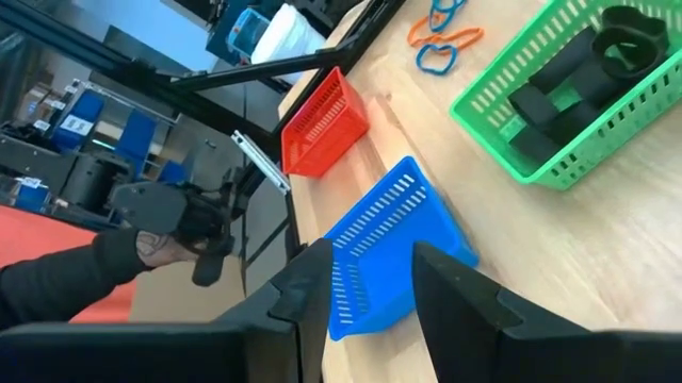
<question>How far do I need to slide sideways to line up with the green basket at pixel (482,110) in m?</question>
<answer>0.115 m to the right</answer>
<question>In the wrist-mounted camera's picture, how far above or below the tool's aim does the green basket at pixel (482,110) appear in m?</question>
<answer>0.018 m up</answer>
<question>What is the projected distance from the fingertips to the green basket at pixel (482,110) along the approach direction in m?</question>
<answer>Roughly 0.219 m</answer>
